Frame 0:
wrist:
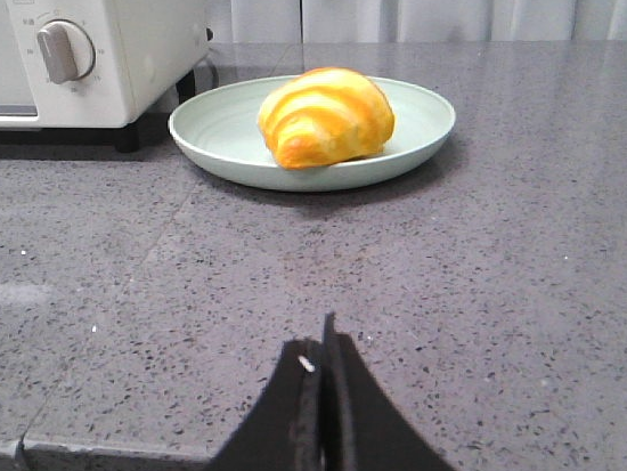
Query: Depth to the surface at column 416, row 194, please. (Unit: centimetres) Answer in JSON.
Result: {"value_cm": 33.9}
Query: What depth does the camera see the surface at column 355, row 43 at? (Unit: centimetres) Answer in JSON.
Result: {"value_cm": 71.2}
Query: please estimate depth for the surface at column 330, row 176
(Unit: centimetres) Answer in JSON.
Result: {"value_cm": 31.4}
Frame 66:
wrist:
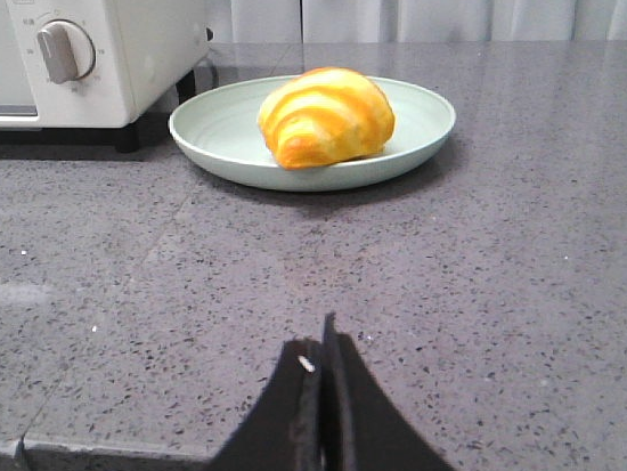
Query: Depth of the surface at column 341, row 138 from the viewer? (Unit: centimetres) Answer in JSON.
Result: {"value_cm": 30.4}
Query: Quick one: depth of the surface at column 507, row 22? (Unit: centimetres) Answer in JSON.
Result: {"value_cm": 69.2}
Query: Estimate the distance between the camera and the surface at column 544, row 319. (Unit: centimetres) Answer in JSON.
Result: {"value_cm": 23.6}
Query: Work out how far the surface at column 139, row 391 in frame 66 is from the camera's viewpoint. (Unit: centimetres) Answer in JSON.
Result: {"value_cm": 20.6}
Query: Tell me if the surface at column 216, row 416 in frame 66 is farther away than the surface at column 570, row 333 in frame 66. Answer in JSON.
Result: {"value": false}
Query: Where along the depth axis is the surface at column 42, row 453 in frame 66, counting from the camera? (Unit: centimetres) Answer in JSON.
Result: {"value_cm": 18.7}
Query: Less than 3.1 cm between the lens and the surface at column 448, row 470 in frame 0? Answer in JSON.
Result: {"value": false}
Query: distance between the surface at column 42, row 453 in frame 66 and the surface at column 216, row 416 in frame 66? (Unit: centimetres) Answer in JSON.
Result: {"value_cm": 5.7}
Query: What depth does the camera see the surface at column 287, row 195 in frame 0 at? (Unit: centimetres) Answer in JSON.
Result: {"value_cm": 34.2}
